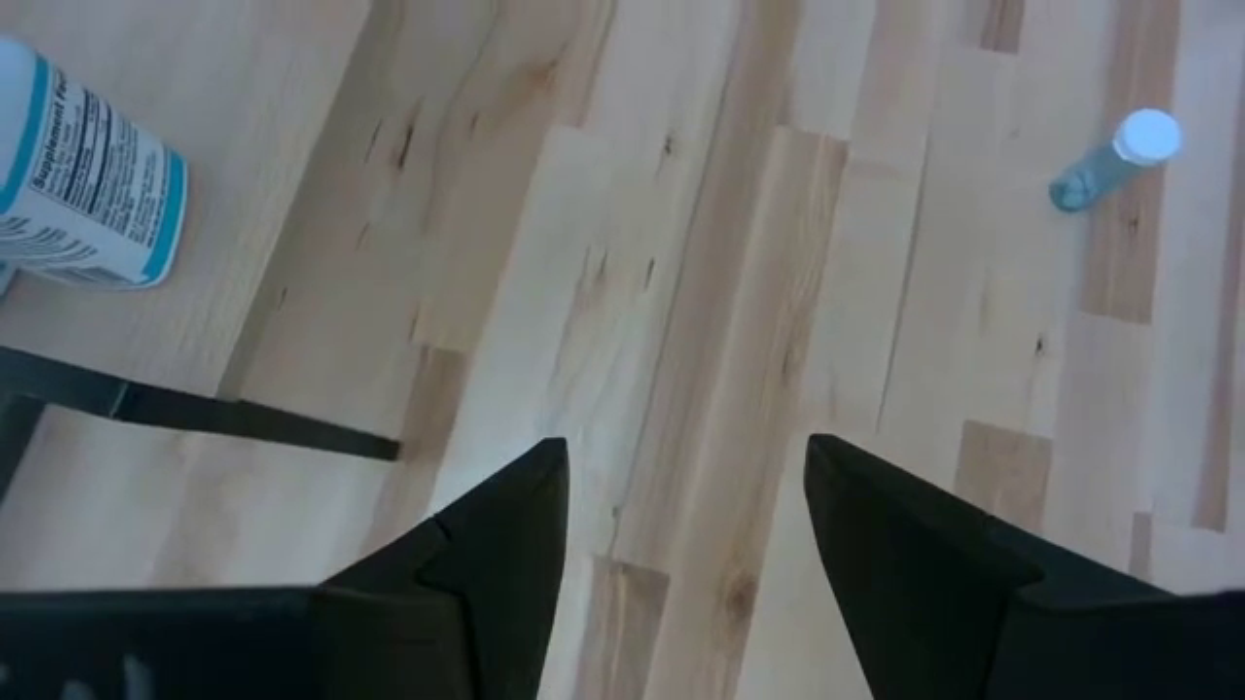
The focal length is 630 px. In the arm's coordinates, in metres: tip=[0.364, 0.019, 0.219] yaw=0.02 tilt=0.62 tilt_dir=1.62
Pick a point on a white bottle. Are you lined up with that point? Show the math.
White bottle: pixel (92, 185)
Spot straight below the gripper: (658, 507)
Offset right in the image ≈ -0.159 m
Offset up in the image ≈ 0.080 m
Image right, in the arm's axes = (cos(yaw), sin(yaw)) = (cos(0.02), sin(0.02)) = (1.000, 0.020)
Image up, in the arm's axes = (-sin(yaw), cos(yaw)) = (-0.020, 1.000)
Move = offset right * image right + offset up * image up = -0.159 * (1.000, 0.020) + 0.080 * (-0.020, 1.000) = (-0.161, 0.077) m
Goal = tip + move = (0.364, 0.019) + (-0.161, 0.077) = (0.203, 0.096) m
Length of the move = sqrt((-0.161)^2 + 0.077^2) = 0.178 m
Lined up (within 0.02 m)? 0.178 >= 0.02, so no
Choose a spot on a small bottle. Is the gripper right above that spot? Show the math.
Small bottle: pixel (1142, 146)
Spot straight below the gripper: (658, 507)
Offset right in the image ≈ 0.231 m
Offset up in the image ≈ 0.164 m
Image right, in the arm's axes = (cos(yaw), sin(yaw)) = (cos(0.02), sin(0.02)) = (1.000, 0.020)
Image up, in the arm's axes = (-sin(yaw), cos(yaw)) = (-0.020, 1.000)
Move = offset right * image right + offset up * image up = 0.231 * (1.000, 0.020) + 0.164 * (-0.020, 1.000) = (0.228, 0.169) m
Goal = tip + move = (0.364, 0.019) + (0.228, 0.169) = (0.592, 0.188) m
Length of the move = sqrt(0.228^2 + 0.169^2) = 0.284 m
Lined up (within 0.02 m)? 0.284 >= 0.02, so no
